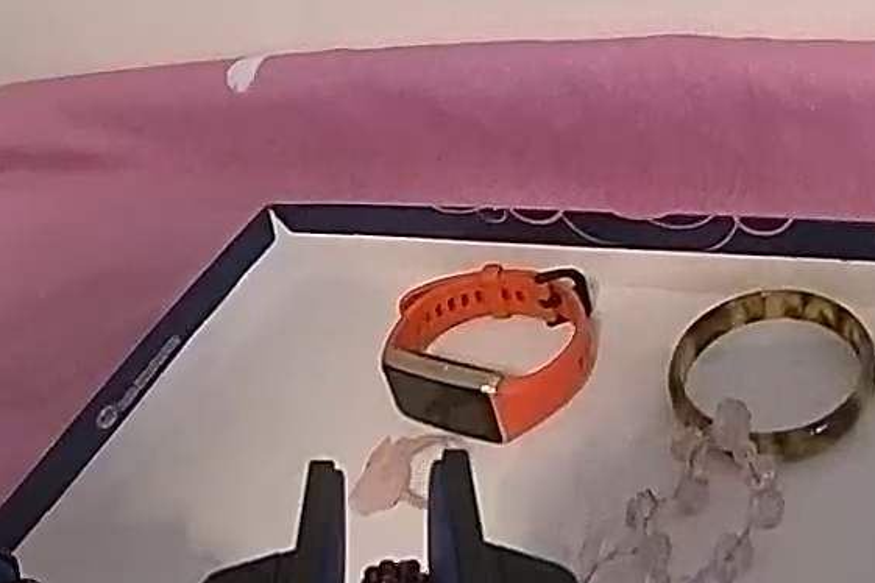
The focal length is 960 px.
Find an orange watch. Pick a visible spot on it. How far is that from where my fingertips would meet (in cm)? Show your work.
Where the fingertips would meet: at (387, 518), depth: about 12.9 cm
Orange watch: at (481, 402), depth: about 27.2 cm
Forward = object depth - fingertip depth = 27.2 - 12.9 = 14.3 cm
Right of the fingertips: about 2.8 cm
Down from the fingertips: about 0.6 cm
Total distance = sqrt(forward^2 + right^2 + down^2) = sqrt(14.3^2 + 2.8^2 + 0.6^2) = 14.6 cm
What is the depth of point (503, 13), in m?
0.397
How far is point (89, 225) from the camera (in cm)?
51.3
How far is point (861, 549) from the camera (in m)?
0.208
